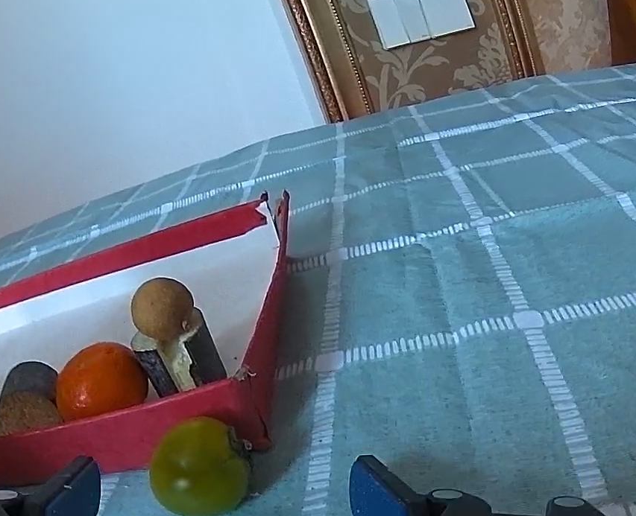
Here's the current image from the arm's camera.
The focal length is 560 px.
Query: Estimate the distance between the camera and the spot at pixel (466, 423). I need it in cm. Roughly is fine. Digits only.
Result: 18
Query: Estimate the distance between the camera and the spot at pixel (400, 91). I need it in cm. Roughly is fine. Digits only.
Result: 90
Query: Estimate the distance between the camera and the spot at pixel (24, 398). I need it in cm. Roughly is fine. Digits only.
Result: 22
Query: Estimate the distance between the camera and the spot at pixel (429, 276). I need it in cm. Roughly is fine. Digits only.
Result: 28
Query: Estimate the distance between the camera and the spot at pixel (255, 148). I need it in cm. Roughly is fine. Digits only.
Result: 67
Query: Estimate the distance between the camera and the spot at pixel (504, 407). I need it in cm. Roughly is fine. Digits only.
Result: 18
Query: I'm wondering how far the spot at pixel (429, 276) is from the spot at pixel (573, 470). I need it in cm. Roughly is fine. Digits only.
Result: 14
